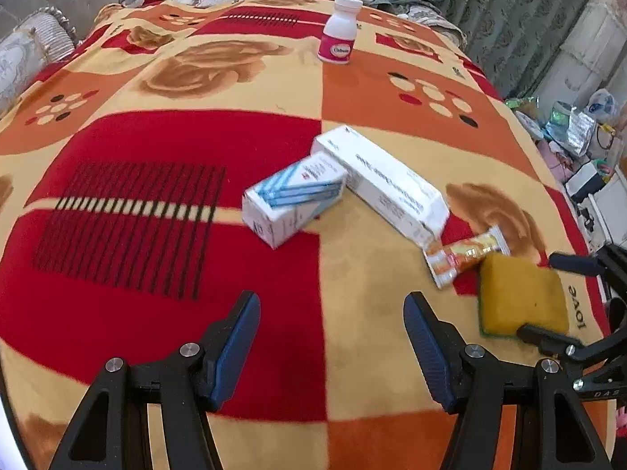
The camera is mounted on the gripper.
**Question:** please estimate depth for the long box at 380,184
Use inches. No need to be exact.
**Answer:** The long box at 380,184 sits 8 inches from the camera.

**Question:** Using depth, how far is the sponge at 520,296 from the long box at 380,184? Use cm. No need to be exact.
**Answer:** Taking depth into account, the sponge at 520,296 and the long box at 380,184 are 14 centimetres apart.

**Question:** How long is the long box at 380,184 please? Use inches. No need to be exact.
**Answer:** Taking its longest dimension, the long box at 380,184 measures about 5 inches.

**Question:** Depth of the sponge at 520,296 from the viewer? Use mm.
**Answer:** Looking through the camera, the sponge at 520,296 is about 169 millimetres away.

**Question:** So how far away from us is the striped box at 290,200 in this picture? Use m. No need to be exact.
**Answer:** The striped box at 290,200 is at a depth of 0.17 metres.

